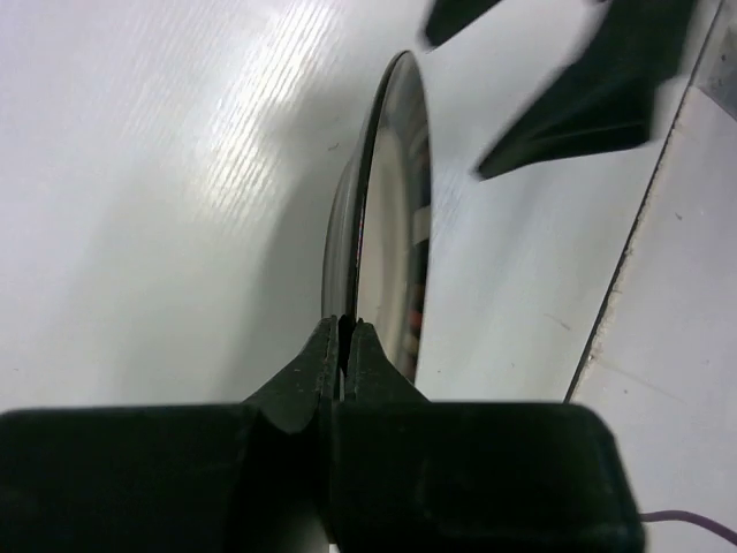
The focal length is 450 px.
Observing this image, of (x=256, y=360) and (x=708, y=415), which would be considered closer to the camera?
(x=256, y=360)

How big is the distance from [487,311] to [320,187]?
0.172 metres

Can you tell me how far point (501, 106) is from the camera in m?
0.372

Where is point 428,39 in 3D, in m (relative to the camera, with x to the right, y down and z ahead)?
(0.033, -0.137, 0.260)

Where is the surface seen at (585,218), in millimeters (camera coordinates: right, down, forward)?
(193, -53, 408)

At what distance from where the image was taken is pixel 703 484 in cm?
47.2

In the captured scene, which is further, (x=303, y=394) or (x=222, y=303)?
(x=222, y=303)

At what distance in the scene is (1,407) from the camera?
269mm

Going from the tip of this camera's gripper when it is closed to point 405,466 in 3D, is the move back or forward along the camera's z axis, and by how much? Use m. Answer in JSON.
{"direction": "back", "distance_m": 0.117}

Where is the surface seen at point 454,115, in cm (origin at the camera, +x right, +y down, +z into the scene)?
(6.5, -12.8, 35.8)

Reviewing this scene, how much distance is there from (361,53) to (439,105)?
2.82 inches

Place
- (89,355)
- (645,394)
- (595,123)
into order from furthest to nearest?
(645,394)
(89,355)
(595,123)

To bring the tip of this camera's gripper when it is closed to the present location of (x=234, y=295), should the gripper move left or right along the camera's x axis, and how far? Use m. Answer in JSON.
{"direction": "left", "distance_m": 0.089}

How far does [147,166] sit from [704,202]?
0.507m

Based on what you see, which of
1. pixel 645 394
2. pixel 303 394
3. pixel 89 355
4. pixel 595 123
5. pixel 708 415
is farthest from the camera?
pixel 708 415

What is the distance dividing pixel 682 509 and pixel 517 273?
0.318 meters

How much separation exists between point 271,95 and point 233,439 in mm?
310

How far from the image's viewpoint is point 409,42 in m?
0.342

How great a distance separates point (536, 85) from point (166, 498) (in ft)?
1.388

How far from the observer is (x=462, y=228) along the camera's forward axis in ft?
1.203

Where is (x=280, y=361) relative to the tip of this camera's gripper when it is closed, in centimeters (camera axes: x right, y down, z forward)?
(-5.9, 4.2, 17.4)

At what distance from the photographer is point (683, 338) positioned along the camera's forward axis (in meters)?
0.452

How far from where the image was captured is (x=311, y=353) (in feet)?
0.371

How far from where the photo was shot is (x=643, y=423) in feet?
1.442

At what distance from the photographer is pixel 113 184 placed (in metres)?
0.282

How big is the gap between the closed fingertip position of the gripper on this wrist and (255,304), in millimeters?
182

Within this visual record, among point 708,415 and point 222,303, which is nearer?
point 222,303
